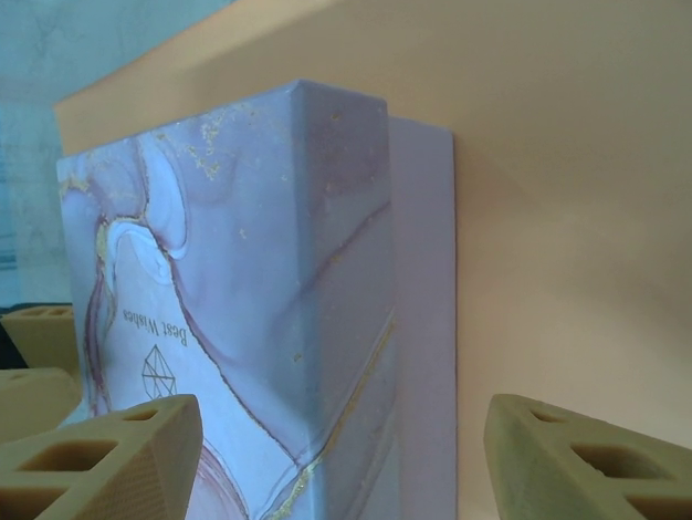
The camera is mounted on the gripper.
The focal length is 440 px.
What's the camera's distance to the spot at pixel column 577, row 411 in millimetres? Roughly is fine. 123 millimeters
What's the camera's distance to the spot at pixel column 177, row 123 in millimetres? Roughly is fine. 115 millimeters
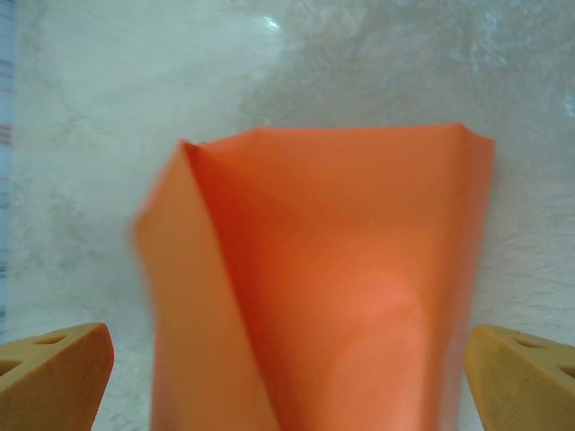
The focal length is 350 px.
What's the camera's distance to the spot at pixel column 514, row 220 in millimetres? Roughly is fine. 161 millimeters
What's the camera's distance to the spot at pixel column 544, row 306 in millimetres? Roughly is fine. 153 millimeters
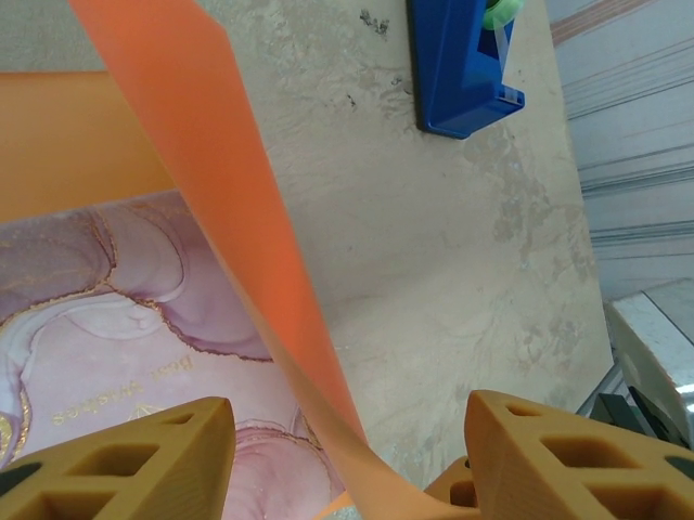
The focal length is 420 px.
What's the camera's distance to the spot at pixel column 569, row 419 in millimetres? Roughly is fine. 75 millimeters
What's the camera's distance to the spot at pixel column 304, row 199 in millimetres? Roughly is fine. 273 millimeters
